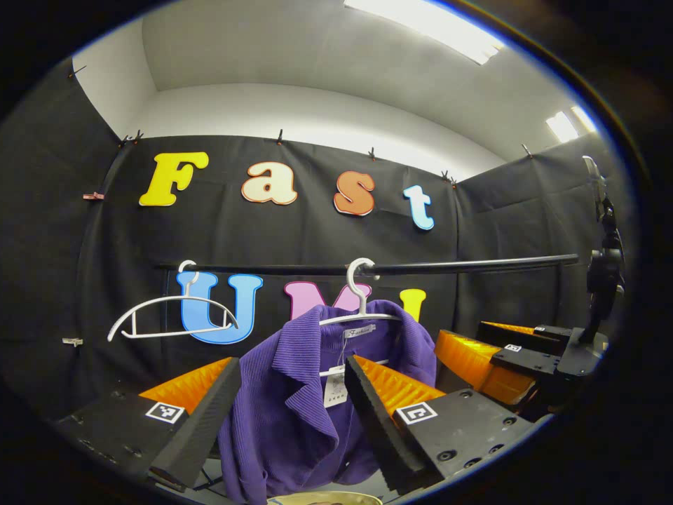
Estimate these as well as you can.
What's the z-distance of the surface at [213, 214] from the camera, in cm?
77.7
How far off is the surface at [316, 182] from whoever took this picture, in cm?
97.7
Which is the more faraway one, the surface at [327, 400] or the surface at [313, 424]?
surface at [327, 400]
